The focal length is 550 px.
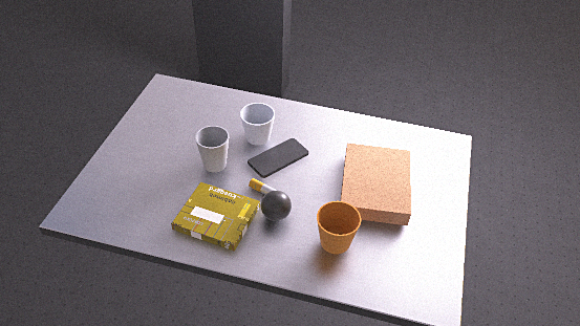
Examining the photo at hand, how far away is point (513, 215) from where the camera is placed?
2.228m

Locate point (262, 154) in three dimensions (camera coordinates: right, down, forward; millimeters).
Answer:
(-66, -20, 1326)

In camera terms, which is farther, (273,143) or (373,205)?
(273,143)

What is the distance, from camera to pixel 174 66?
2.882 meters

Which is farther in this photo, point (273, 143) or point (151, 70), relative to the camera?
point (151, 70)

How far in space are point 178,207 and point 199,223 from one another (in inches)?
3.40

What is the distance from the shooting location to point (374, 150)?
1302 millimetres

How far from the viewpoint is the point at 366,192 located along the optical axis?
47.52 inches

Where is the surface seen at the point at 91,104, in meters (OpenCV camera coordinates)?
(-0.952, -0.282, 2.646)

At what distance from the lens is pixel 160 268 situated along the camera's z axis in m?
2.003

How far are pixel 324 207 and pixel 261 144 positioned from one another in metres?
0.306

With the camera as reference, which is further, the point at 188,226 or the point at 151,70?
the point at 151,70

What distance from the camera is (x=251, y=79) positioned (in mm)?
2675

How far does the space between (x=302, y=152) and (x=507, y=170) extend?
4.676 feet

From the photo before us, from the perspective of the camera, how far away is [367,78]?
2.862 metres

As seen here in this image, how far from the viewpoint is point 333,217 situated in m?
1.154

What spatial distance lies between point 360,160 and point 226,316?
88.8cm

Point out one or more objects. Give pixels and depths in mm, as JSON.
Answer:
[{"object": "cup", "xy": [338, 223], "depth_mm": 1165}, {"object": "phone", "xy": [277, 157], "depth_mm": 1320}, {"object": "ball", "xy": [276, 205], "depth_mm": 1147}]
